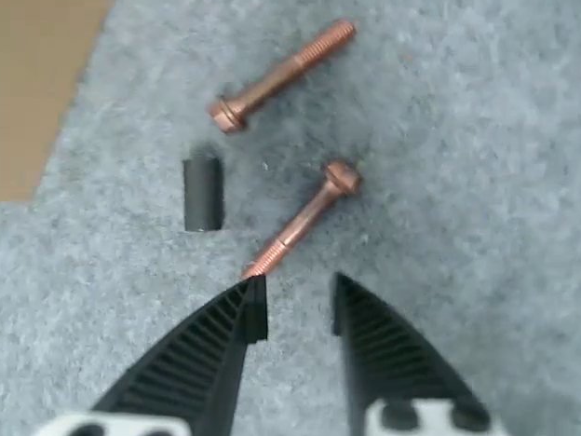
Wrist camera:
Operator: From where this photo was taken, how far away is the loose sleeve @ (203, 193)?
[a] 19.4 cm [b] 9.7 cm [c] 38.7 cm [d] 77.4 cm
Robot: a
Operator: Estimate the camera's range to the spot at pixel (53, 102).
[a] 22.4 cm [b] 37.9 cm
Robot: a
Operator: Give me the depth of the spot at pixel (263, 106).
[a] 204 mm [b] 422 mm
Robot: a
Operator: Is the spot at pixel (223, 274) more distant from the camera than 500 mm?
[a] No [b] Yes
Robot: a
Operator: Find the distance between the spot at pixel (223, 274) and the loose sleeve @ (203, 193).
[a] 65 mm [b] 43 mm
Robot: b
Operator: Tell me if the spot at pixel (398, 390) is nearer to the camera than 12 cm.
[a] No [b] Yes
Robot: b
